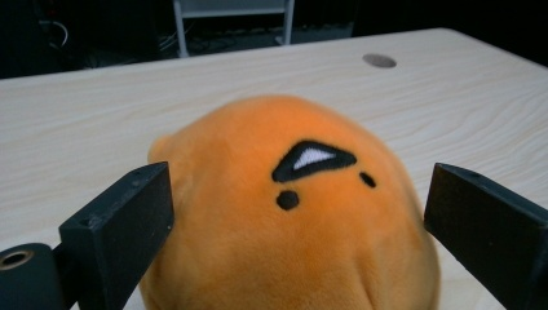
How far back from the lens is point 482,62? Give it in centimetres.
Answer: approx. 43 cm
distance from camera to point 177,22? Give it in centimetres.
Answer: approx. 170 cm
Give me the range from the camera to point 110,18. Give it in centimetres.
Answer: approx. 141 cm
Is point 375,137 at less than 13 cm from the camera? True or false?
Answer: false
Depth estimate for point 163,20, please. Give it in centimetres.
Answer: approx. 176 cm
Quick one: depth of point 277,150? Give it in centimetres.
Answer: approx. 9 cm
